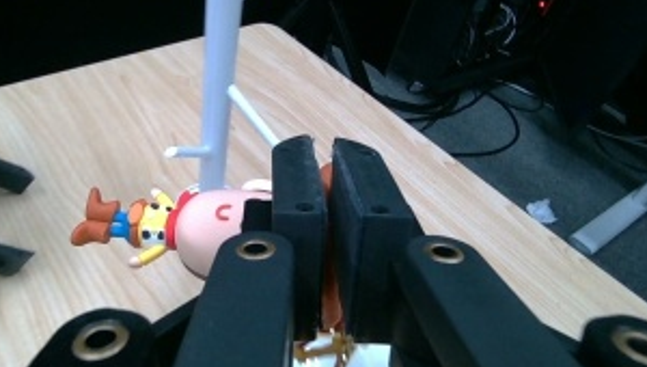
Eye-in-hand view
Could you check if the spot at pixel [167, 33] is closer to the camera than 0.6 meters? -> no
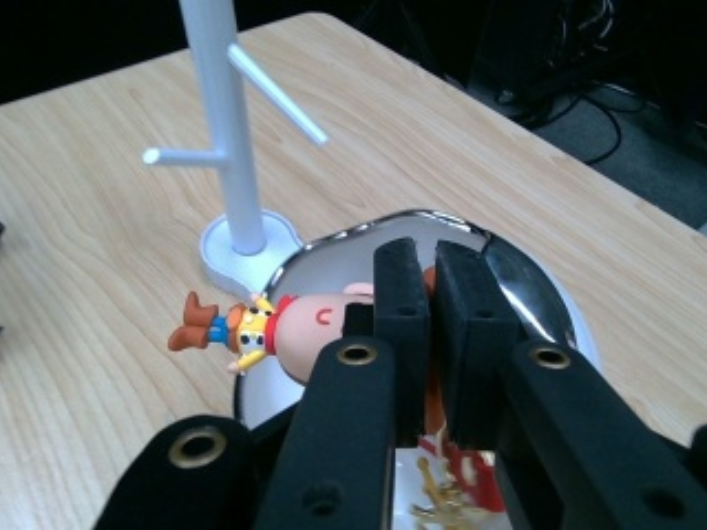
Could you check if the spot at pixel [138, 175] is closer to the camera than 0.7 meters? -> yes
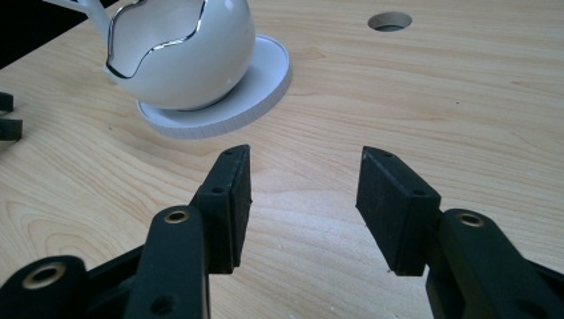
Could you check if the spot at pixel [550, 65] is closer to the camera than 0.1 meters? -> no
